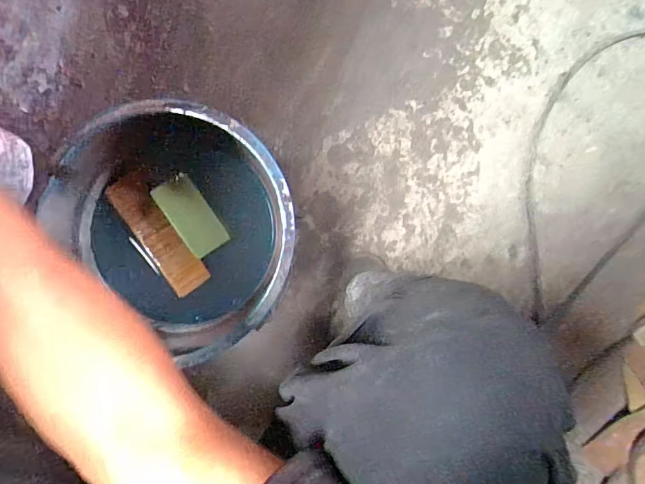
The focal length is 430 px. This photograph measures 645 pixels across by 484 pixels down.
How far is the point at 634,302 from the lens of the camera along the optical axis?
56.5 centimetres

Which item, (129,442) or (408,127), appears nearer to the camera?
(129,442)

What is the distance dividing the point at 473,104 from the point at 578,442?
1.760 feet

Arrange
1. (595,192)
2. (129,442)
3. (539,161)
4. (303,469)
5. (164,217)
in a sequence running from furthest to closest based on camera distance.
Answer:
(539,161)
(595,192)
(164,217)
(129,442)
(303,469)

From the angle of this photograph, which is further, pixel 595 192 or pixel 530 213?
pixel 530 213

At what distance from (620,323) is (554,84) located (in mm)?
383

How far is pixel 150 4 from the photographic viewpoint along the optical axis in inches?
24.95

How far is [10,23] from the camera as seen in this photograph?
628 millimetres

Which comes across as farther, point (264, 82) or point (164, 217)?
point (264, 82)

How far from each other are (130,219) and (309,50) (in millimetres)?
357

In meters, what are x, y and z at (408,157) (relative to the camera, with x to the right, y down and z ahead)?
(0.133, -0.130, 0.662)

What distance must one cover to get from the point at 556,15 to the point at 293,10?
1.246 ft

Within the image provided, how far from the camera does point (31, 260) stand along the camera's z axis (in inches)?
10.80

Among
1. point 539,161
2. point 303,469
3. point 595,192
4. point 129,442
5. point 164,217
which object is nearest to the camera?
point 303,469

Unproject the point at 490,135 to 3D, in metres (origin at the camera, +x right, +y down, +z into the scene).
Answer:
(0.255, -0.161, 0.652)

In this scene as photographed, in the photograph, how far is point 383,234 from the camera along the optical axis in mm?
676

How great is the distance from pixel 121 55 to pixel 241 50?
0.181 meters

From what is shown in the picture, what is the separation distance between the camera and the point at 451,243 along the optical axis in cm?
68.3

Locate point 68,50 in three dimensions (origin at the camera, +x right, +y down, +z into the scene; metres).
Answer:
(-0.379, -0.285, 0.640)

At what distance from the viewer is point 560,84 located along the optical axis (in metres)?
0.623

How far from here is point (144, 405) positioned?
0.902ft

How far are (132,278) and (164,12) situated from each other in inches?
15.72

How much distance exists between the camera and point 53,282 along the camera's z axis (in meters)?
0.277
